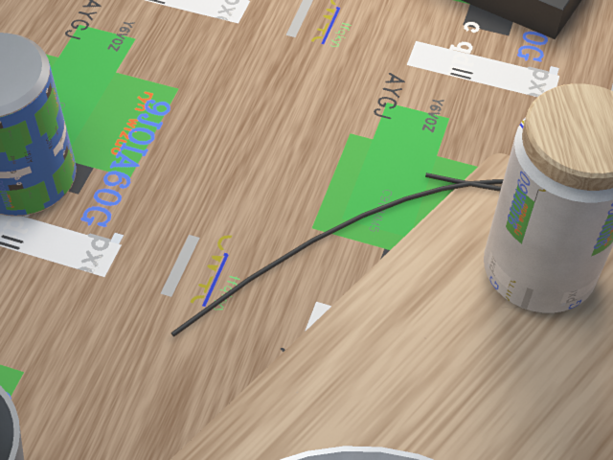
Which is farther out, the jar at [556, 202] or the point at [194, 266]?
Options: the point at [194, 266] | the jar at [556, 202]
the point at [194, 266]

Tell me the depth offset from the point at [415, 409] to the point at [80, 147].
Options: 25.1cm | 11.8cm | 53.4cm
11.8cm

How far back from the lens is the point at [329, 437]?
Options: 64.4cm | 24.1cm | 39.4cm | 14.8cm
64.4cm

